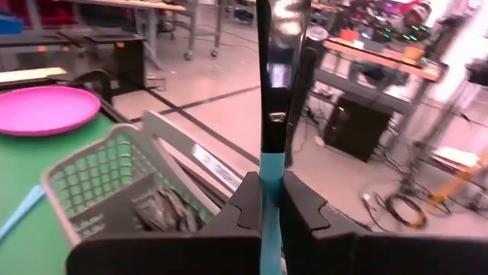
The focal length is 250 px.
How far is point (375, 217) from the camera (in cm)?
169.2
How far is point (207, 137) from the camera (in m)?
2.143
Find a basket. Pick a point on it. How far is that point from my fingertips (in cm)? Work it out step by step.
Where the fingertips would meet: at (269, 180), depth ≈ 10.9 cm
Basket: at (104, 175), depth ≈ 28.7 cm
Forward = object depth - fingertip depth = 28.7 - 10.9 = 17.8 cm
Right of the fingertips ≈ -17.7 cm
Down from the fingertips ≈ 2.5 cm
Total distance = √(forward² + right² + down²) = √(17.8² + (-17.7)² + 2.5²) = 25.2 cm
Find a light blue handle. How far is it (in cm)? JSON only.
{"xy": [271, 169], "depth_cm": 9.2}
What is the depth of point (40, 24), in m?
2.732
